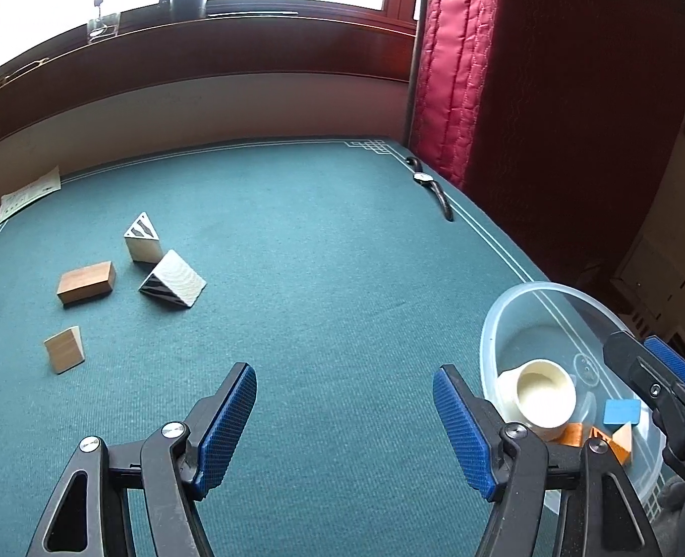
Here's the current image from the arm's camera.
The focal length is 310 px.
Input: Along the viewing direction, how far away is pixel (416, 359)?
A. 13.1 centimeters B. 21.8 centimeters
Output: B. 21.8 centimeters
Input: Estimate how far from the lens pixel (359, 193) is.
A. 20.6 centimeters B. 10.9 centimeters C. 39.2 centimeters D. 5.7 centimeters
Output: C. 39.2 centimeters
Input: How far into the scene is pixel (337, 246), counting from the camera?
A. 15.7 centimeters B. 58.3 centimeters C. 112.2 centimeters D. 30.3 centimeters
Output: D. 30.3 centimeters
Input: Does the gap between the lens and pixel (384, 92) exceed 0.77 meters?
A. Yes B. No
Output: B. No
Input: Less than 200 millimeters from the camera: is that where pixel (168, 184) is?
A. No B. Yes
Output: A. No
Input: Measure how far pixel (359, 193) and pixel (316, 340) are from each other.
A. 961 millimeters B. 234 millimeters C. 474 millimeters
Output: B. 234 millimeters
